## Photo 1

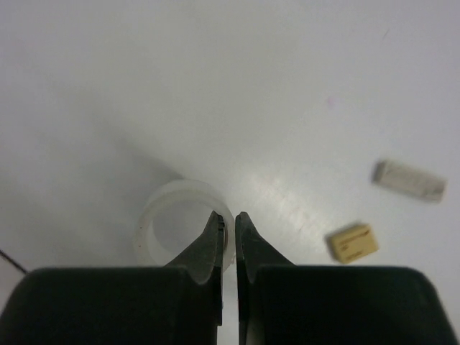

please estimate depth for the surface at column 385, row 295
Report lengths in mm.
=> 32 mm
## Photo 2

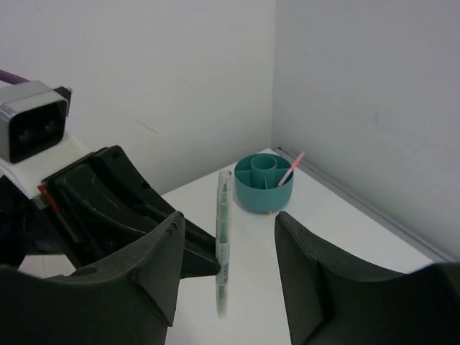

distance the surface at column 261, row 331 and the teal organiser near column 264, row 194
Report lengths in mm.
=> 280 mm
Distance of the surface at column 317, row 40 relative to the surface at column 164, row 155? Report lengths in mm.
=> 525 mm
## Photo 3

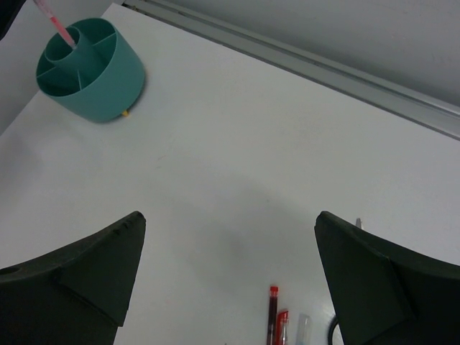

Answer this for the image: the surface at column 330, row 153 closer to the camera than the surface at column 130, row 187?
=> yes
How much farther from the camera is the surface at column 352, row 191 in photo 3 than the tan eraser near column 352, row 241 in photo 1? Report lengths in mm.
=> 123 mm
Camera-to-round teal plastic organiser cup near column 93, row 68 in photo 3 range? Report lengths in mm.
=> 423 mm
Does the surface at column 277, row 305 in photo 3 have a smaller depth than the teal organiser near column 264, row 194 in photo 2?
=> yes
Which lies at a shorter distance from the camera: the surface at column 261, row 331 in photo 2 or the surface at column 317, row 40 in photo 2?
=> the surface at column 261, row 331 in photo 2
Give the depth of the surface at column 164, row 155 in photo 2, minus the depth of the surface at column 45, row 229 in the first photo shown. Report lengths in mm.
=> 619 mm
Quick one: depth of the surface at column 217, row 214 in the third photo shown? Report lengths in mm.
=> 382 mm
